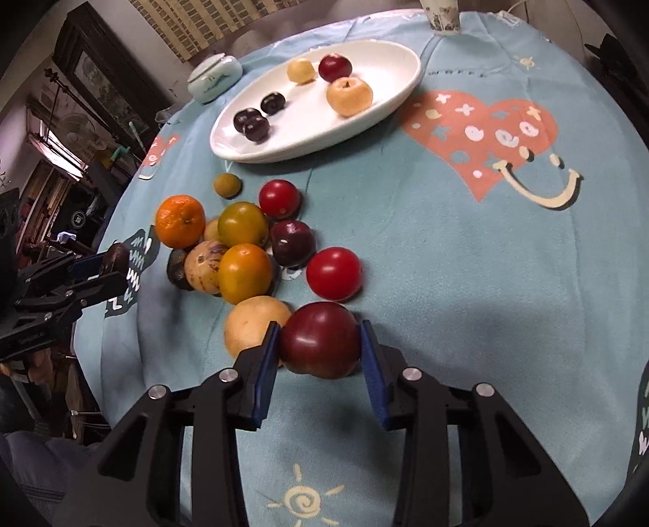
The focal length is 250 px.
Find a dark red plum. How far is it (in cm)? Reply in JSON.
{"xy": [321, 339], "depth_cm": 10.2}
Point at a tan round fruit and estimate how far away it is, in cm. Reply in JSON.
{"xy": [252, 324], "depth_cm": 13.0}
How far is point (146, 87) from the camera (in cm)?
96.6
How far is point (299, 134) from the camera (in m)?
0.223
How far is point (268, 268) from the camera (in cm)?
15.8
